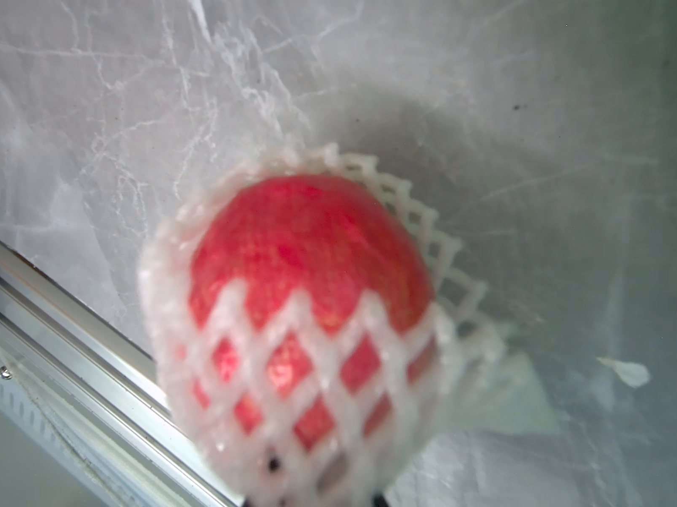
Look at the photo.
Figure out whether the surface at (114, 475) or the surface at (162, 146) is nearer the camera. surface at (162, 146)
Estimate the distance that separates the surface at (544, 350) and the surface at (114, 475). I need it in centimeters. 27.2
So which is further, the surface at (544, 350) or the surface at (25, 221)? surface at (25, 221)
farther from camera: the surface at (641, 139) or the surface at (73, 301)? surface at (73, 301)
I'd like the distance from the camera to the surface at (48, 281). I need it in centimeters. 16.1
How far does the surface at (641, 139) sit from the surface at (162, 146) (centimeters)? 15.6
